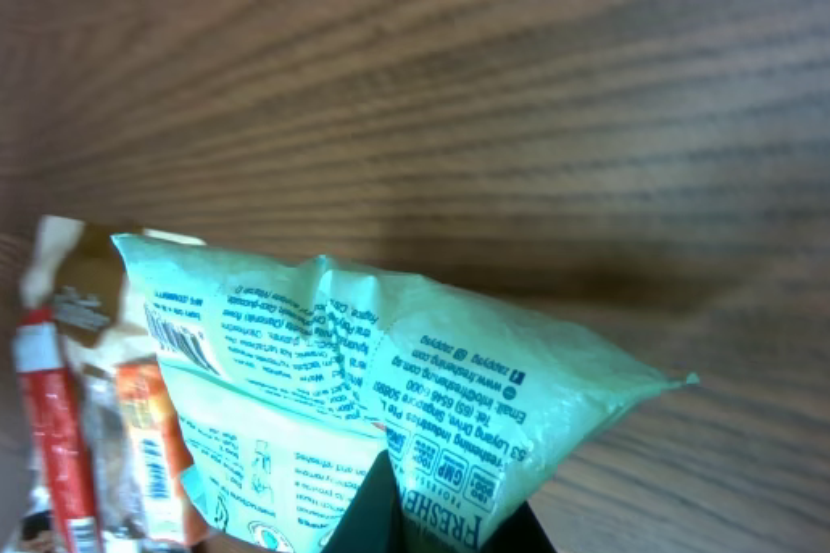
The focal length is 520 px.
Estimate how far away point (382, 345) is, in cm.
8.3
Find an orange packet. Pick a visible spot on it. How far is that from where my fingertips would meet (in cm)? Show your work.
Where the fingertips would meet: pixel (448, 480), depth: about 9.5 cm
Orange packet: pixel (161, 458), depth: about 20.1 cm
Ahead = object depth - fingertip depth = 20.1 - 9.5 = 10.6 cm
Right of the fingertips: about -11.2 cm
Down from the fingertips: about 3.1 cm
Straight-line distance = sqrt(ahead^2 + right^2 + down^2) = sqrt(10.6^2 + (-11.2)^2 + 3.1^2) = 15.7 cm
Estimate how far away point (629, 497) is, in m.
0.16
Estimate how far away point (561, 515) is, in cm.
17.2
